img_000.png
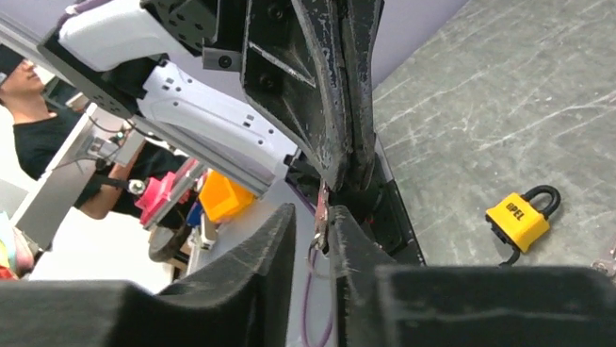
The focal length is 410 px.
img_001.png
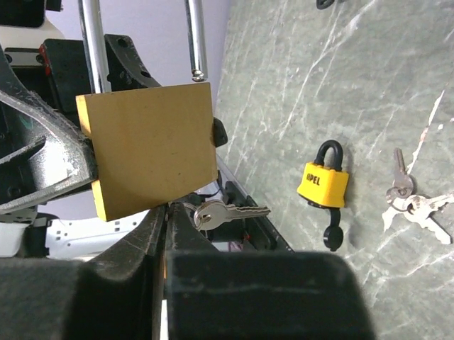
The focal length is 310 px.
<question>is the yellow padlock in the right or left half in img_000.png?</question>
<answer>right</answer>
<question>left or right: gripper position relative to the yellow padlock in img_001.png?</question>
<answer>left</answer>
